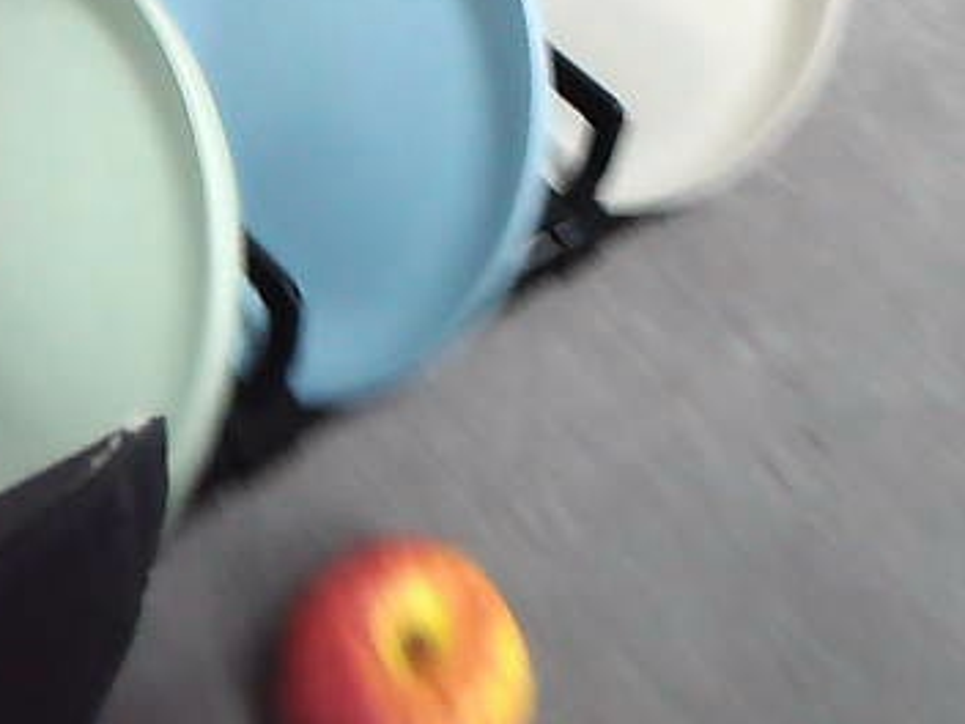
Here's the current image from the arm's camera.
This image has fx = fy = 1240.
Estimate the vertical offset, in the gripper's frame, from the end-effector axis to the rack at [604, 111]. The gripper should go 0.069 m down.
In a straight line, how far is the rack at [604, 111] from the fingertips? It's 0.374 m.
